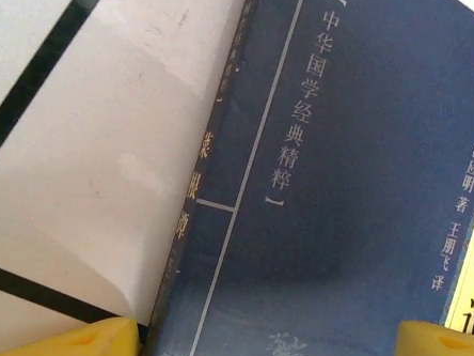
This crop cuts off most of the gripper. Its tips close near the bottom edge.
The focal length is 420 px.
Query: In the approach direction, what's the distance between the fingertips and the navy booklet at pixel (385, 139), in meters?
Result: 0.030 m
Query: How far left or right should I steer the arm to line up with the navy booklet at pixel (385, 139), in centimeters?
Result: 2.9 cm to the right
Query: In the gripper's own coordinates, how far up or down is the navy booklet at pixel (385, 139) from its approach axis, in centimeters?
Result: 3.6 cm up
